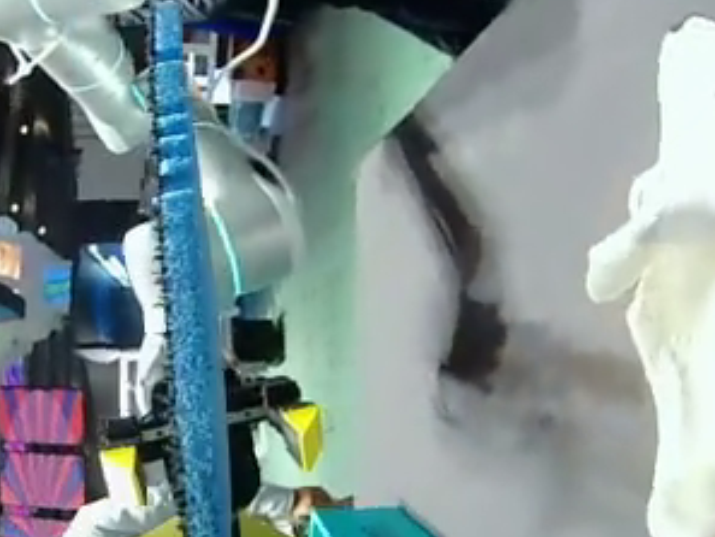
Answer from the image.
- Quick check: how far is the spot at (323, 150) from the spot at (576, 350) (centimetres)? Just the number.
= 376.5
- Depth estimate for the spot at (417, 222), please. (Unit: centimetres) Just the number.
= 74.7
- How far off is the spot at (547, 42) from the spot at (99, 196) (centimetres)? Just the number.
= 648.7
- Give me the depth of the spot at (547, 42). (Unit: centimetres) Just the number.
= 43.8
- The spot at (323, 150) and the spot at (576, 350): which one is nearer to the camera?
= spot at (576, 350)
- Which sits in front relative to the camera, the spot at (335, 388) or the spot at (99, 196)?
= spot at (335, 388)
